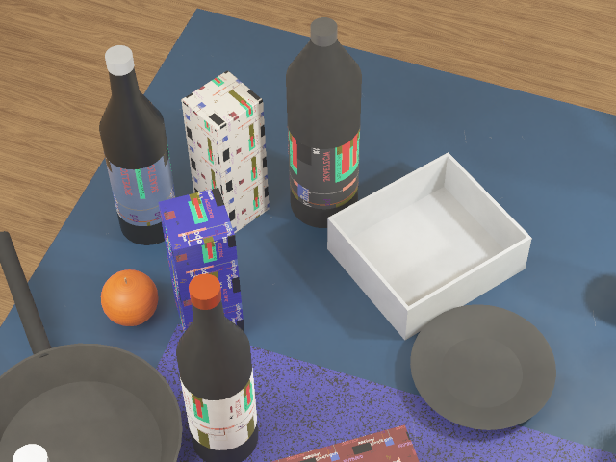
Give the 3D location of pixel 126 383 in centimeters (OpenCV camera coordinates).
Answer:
(-21.1, 17.8, 145.5)

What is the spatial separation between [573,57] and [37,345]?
61.07 inches

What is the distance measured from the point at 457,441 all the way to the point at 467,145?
1.458ft

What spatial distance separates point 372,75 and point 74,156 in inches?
35.76

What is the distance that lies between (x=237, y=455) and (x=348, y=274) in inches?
11.39

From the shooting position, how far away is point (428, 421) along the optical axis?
1434 mm

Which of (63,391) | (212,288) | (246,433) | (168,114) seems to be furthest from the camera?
(168,114)

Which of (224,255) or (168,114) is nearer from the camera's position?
(224,255)

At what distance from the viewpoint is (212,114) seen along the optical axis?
1444 mm

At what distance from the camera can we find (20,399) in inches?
56.82

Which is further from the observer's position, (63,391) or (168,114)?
(168,114)

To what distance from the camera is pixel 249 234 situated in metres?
1.599

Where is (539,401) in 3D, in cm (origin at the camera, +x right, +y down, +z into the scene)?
(26.4, 19.5, 142.8)

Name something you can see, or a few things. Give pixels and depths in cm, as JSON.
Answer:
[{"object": "bottle", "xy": [323, 126], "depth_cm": 144.7}]

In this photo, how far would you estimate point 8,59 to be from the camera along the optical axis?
8.683ft

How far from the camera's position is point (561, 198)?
1628 millimetres

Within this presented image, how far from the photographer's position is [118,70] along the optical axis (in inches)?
53.98

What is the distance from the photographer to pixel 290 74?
1.434 meters
